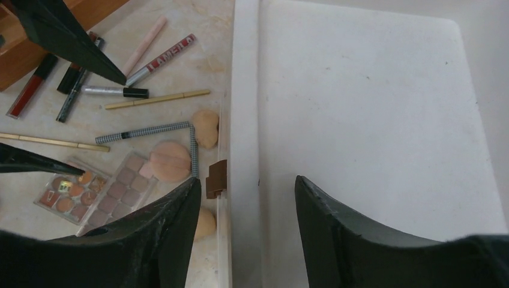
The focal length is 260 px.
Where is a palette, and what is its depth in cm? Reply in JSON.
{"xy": [69, 195], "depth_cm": 34.1}
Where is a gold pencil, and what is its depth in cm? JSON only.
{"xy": [202, 92], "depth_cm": 40.6}
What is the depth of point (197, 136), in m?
0.385
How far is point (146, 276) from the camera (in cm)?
7.0
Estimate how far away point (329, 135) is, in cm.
16.4
